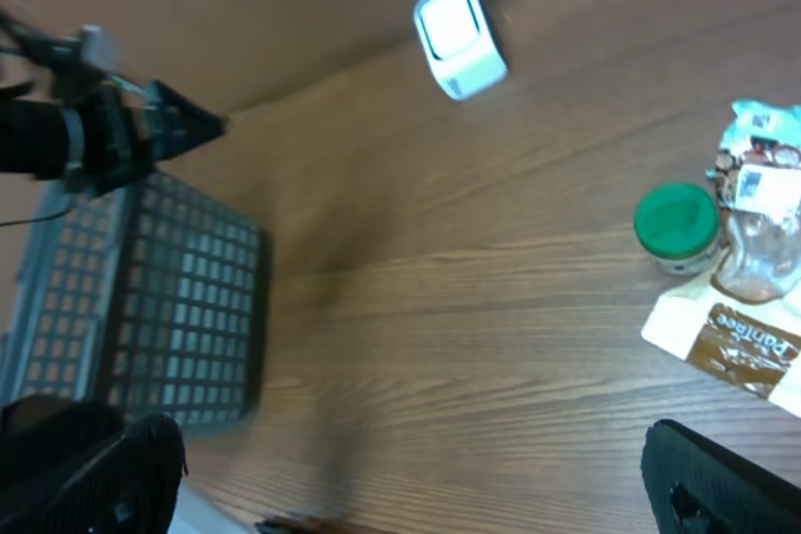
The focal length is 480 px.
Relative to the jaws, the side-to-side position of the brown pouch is 11.1 inches right.
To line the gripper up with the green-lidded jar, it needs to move 8.7 inches right.
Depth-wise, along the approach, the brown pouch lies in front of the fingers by 10.8 inches.
